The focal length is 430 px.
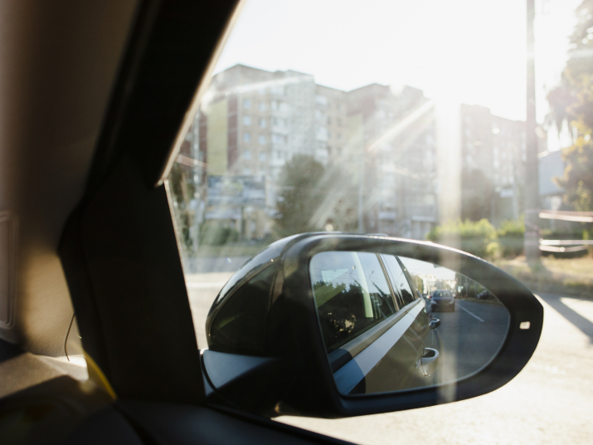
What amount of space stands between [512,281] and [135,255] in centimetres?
140

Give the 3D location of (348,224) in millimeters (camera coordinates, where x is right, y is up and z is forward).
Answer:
(4128, -162, 34613)

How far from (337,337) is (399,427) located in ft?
1.90

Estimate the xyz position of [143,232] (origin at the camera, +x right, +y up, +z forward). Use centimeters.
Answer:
(-62, -4, 170)

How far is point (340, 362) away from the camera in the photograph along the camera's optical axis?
163 cm

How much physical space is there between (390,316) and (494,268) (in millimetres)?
444

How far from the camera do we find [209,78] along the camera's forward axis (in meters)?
1.48

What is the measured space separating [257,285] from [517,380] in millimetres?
1448

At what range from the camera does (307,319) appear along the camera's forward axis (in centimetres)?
155

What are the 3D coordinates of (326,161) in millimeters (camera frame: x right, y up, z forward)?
(3386, 7044, 49680)

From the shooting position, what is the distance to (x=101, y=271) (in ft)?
5.41

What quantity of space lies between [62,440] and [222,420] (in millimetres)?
544

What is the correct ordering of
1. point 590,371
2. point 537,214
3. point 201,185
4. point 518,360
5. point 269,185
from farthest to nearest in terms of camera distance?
point 269,185, point 201,185, point 537,214, point 590,371, point 518,360

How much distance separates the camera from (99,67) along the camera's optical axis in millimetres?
1346

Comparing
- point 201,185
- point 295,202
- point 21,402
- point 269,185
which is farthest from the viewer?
point 269,185

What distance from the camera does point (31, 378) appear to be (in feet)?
4.84

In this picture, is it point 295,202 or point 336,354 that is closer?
point 336,354

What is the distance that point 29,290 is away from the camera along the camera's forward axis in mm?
1709

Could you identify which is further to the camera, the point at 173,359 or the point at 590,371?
the point at 590,371

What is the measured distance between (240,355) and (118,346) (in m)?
0.48

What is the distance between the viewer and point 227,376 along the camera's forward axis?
5.51 ft

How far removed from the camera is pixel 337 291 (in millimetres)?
1671

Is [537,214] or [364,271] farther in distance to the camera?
[537,214]
